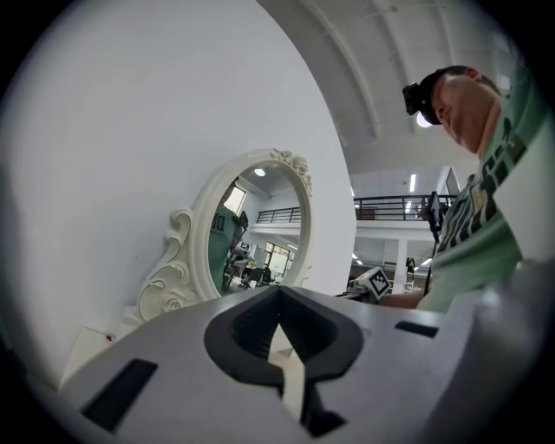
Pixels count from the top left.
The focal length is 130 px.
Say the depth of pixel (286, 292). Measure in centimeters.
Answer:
9.5 cm.
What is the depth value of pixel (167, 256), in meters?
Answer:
0.256 m.
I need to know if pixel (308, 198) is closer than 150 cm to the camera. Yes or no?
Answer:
Yes.
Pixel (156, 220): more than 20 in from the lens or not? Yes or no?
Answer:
No.
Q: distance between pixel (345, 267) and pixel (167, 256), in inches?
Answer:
63.8 in.
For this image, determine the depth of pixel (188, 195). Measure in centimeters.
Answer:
31.3 cm.
